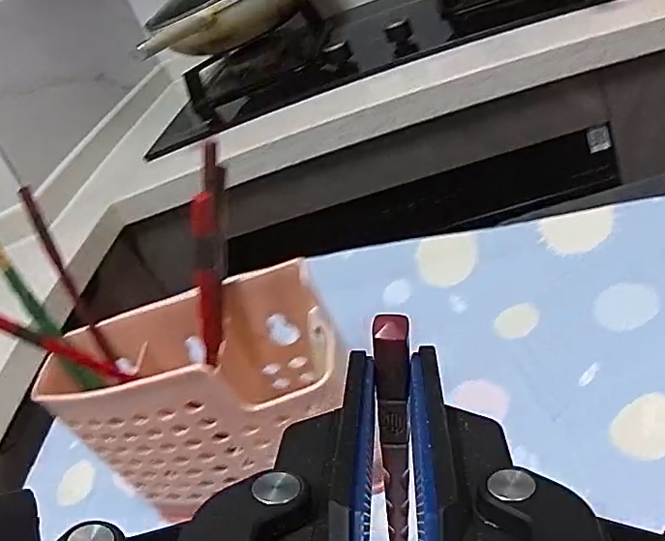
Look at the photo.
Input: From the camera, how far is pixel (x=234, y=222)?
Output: Somewhere near 82.3 cm.
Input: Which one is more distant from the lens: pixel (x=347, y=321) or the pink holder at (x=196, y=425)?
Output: I'd go with pixel (x=347, y=321).
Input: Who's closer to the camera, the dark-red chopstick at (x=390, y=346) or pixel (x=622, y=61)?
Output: Going with the dark-red chopstick at (x=390, y=346).
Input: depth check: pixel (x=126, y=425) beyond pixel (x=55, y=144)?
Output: No.
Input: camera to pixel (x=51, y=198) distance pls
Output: Approximately 87.2 cm.
